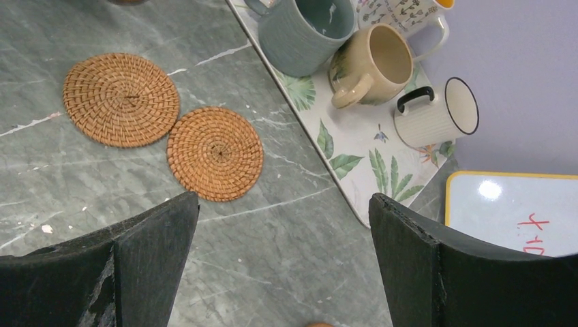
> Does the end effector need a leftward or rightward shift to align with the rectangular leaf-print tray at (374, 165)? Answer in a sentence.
Measured against the claw, the rectangular leaf-print tray at (374, 165) lies right.
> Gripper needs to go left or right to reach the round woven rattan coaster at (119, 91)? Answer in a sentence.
Aligning the TCP with the round woven rattan coaster at (119, 91) requires a shift to the left.
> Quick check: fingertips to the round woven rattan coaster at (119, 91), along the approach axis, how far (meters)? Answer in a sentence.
The forward distance from the fingertips along the gripper's axis to the round woven rattan coaster at (119, 91) is 0.155 m.
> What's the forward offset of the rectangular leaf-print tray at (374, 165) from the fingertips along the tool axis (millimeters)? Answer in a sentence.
The approach-axis offset between the TCP and the rectangular leaf-print tray at (374, 165) is 204 mm.
